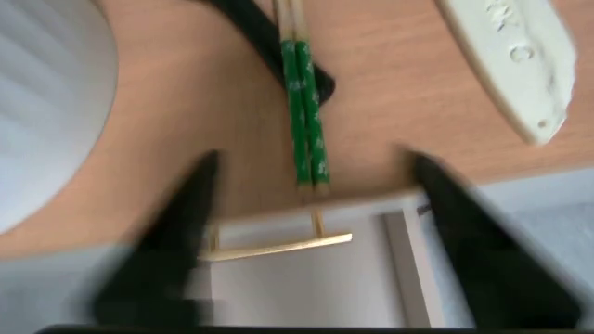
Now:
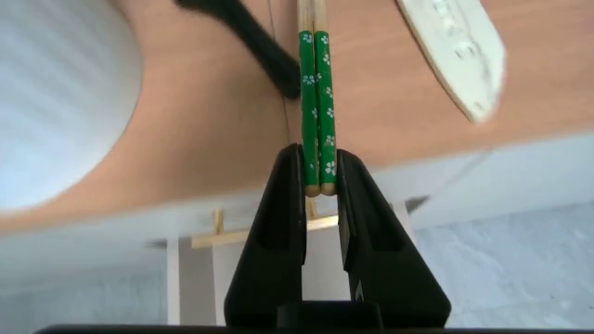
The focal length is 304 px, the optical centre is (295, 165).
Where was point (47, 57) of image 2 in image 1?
out of view
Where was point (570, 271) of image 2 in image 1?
[588, 279]
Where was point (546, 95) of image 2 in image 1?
out of view
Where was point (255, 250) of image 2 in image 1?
on the gripper
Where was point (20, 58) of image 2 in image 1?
out of view
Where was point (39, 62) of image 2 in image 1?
out of view
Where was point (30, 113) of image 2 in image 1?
out of view
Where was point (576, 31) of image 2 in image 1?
out of view
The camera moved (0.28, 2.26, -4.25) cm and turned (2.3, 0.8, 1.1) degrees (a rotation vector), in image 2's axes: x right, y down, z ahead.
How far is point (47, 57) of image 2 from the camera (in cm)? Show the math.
In image 1: out of view, so can't triangulate
Depth by eye ≈ 14.1 cm
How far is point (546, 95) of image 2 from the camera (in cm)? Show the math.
In image 1: out of view, so can't triangulate
Depth by eye ≈ 21.5 cm
